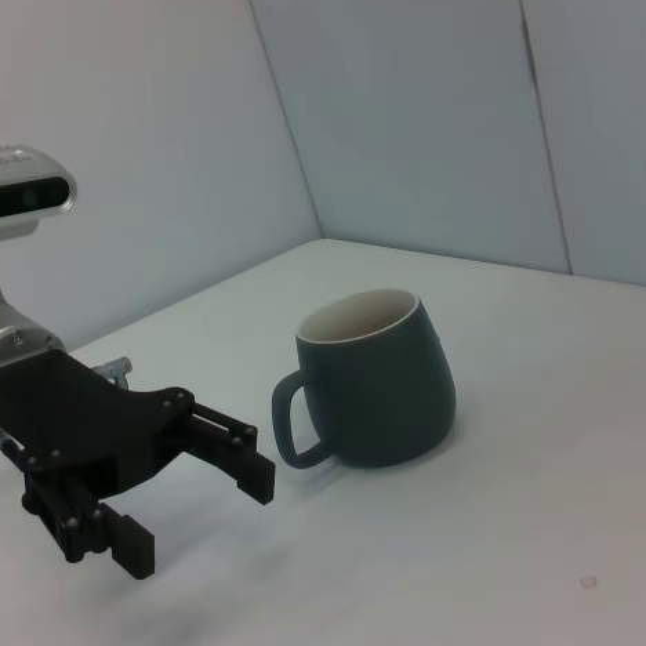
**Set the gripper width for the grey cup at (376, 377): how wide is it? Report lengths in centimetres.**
about 10.4 centimetres

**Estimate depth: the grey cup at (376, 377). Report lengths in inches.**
about 19.0 inches

